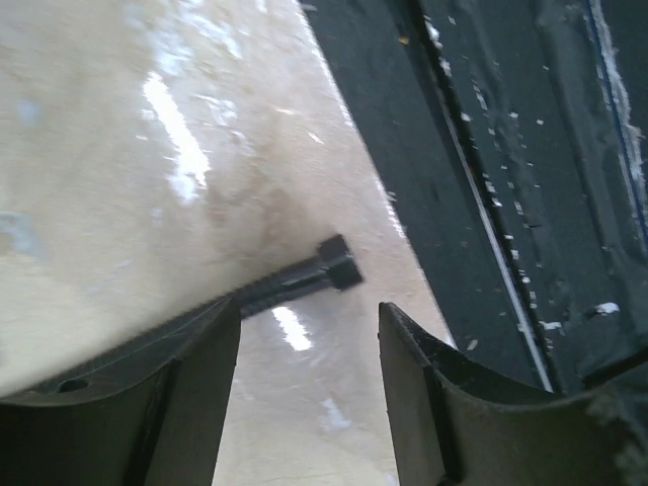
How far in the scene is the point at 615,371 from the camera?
0.20 m

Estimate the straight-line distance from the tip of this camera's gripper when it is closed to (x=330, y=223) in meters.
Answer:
0.04

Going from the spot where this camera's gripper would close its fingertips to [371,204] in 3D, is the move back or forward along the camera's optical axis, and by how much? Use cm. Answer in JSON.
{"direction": "forward", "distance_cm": 2.1}

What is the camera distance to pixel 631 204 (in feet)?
0.58

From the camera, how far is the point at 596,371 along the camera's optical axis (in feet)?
0.67

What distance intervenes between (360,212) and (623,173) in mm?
118

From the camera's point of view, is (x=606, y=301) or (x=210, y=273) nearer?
(x=210, y=273)

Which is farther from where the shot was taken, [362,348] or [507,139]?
[362,348]

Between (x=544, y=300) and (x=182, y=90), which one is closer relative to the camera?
(x=182, y=90)

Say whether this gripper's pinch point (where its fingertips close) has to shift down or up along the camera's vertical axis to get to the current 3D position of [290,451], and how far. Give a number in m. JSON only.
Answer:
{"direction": "down", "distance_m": 0.078}

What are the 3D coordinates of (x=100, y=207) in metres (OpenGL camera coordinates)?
(-0.092, 0.016, -0.156)

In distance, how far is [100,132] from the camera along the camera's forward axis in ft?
0.49

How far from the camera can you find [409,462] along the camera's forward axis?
9.5cm

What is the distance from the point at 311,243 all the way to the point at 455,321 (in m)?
0.08

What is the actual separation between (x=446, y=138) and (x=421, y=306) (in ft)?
0.25

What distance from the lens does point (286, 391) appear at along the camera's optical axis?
0.616 feet

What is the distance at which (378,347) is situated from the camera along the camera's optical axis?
188 millimetres

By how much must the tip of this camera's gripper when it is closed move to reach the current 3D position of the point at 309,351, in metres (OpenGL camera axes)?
(-0.002, -0.025, -0.036)

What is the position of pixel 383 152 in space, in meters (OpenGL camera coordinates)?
(0.022, 0.040, -0.167)

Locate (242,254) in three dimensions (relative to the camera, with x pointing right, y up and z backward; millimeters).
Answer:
(-37, -4, -168)

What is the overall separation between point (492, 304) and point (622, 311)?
6.7 centimetres

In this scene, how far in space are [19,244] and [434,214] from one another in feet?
0.57

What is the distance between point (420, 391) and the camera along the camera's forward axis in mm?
84

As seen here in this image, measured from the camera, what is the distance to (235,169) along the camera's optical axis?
0.16 m
